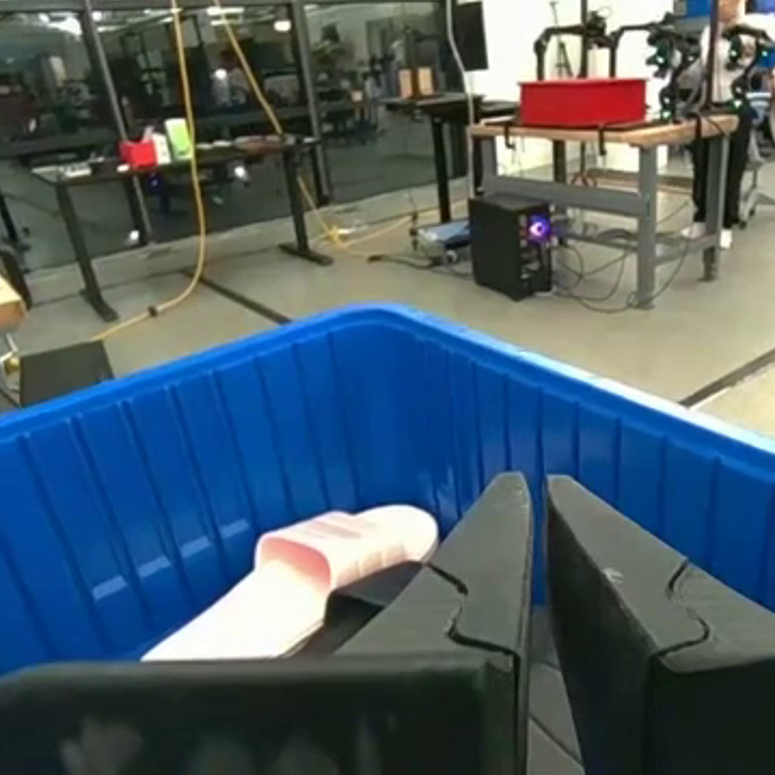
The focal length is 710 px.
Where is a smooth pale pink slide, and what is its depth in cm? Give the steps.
Position in the image: (324, 551)
Edge pixels: (257, 545), (316, 630)
Apparent size = sqrt((316 - 257)^2 + (630 - 545)^2) = 103 px
True size: about 7.6 cm
Distance = focal length * true size / apparent size = 710 * 7.6 / 103 = 52.4 cm
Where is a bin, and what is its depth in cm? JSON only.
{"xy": [26, 540], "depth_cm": 42.9}
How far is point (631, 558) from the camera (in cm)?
7.6
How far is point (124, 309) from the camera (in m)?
4.031
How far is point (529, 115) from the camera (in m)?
3.621
